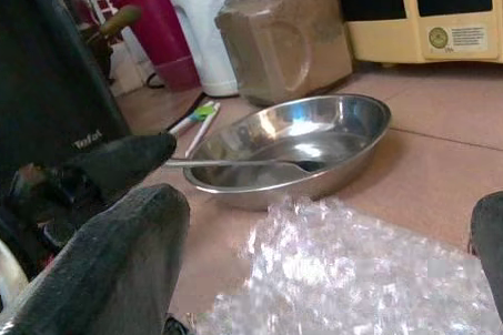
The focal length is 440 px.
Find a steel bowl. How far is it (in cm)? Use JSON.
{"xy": [336, 130], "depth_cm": 37.0}
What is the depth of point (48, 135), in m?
0.377
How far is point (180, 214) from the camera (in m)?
0.097
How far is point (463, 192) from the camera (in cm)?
26.5
